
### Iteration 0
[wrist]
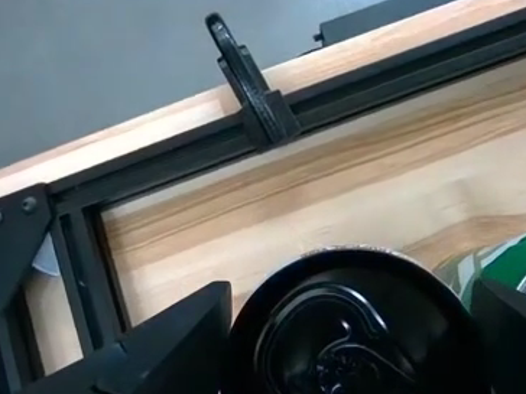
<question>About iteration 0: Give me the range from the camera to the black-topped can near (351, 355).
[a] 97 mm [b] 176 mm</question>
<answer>a</answer>

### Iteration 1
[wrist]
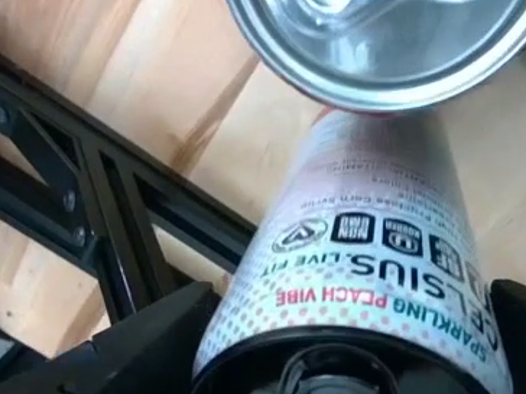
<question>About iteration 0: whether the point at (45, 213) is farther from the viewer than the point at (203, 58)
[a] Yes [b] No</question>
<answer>b</answer>

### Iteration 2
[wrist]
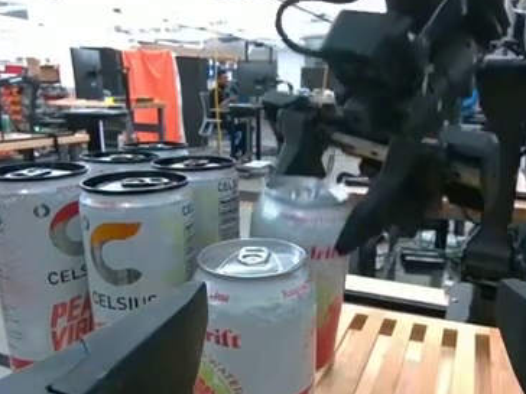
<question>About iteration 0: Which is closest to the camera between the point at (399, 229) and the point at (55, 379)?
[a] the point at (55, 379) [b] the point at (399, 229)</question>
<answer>a</answer>
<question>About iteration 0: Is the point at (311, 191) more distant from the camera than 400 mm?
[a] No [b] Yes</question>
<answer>a</answer>
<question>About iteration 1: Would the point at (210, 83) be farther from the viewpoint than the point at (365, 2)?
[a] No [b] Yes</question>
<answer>b</answer>
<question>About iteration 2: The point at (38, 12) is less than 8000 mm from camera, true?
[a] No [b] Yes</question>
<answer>b</answer>
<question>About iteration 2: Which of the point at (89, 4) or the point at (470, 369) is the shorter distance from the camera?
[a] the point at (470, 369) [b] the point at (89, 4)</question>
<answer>a</answer>
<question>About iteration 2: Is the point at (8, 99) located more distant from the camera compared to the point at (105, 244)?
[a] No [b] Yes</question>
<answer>b</answer>
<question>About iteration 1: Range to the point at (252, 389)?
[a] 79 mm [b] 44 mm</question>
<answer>a</answer>
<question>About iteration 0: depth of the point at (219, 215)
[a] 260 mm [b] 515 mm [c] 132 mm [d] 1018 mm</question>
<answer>a</answer>
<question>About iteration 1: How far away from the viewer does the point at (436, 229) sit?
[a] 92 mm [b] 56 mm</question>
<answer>a</answer>
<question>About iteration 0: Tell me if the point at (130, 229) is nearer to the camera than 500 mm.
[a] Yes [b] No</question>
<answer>a</answer>
